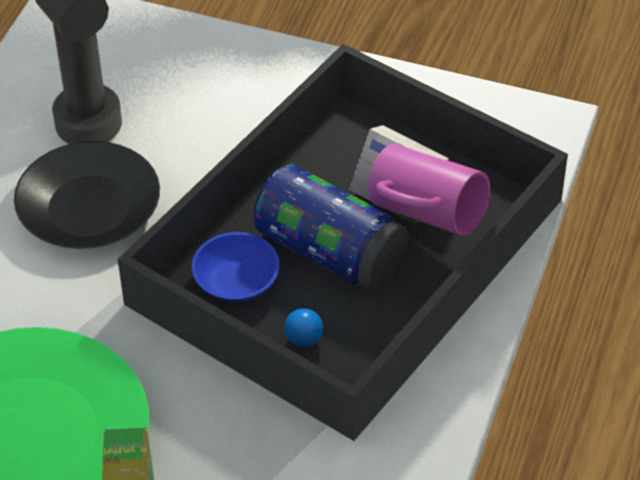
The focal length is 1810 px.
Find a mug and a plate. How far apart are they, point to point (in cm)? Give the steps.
Mug: pixel (429, 189), depth ~ 187.0 cm
Plate: pixel (86, 194), depth ~ 202.4 cm
Difference in the image plane ~ 37.4 cm
Depth difference = 202.4 - 187.0 = 15.4 cm
Total distance = sqrt(difference in the image plane**2 + depth difference**2) = sqrt(37.4**2 + 15.4**2) = 40.4 cm
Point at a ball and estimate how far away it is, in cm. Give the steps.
Location: (303, 328)
Edges: (290, 314), (316, 340)
Span in pixels = sqrt((316 - 290)**2 + (340 - 314)**2) = 37 px
Real span ~ 3.8 cm
Depth = focal length * real span / span in pixels = 1810 * 3.8 / 37 = 185.9 cm
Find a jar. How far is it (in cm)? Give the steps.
Location: (330, 227)
Edges: (260, 191), (399, 264)
Span in pixels = sqrt((399 - 260)**2 + (264 - 191)**2) = 157 px
Real span ~ 16.7 cm
Depth = focal length * real span / span in pixels = 1810 * 16.7 / 157 = 192.5 cm
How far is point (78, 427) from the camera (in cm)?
181.6
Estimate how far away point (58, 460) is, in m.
1.791
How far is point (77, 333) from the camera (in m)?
1.875
